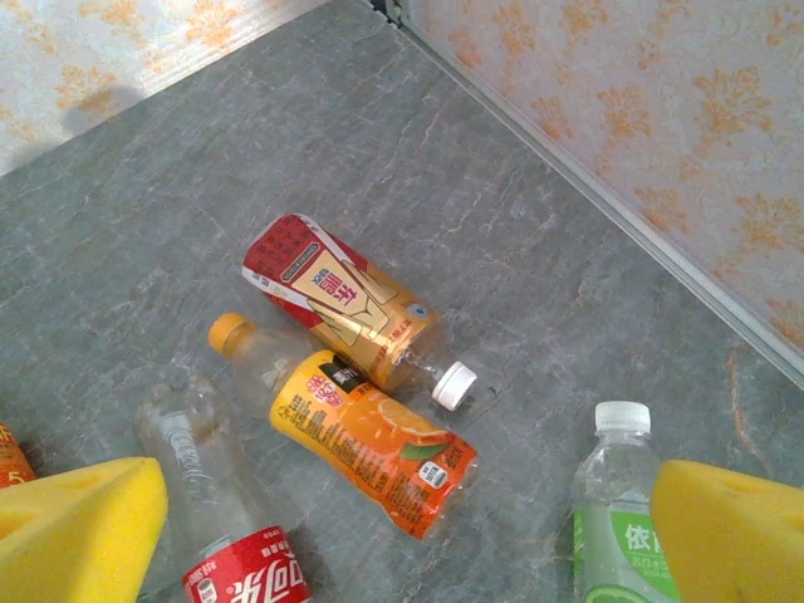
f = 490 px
Placing a thin print of this photo face up on a lightbox and looking down, which side would the red label at (258, 570) appear on: left or right?
left
If a tool sweeps the red label at (258, 570) rightward in the camera image, does the red label at (258, 570) get closer to the orange juice bottle at (408, 464)?
yes
